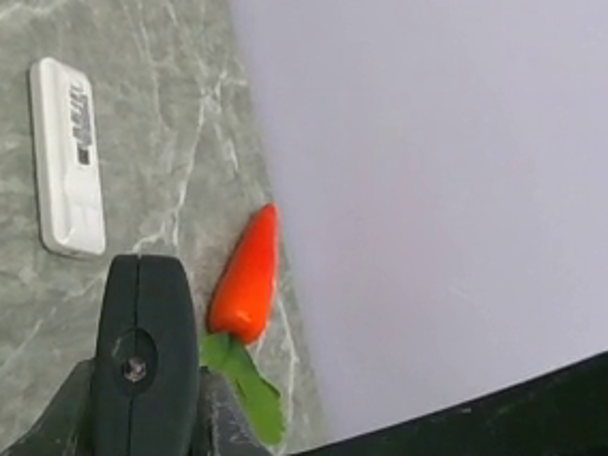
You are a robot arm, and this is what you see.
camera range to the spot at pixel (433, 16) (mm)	795
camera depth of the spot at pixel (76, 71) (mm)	562
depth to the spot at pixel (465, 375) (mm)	763
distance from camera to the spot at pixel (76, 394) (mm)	122
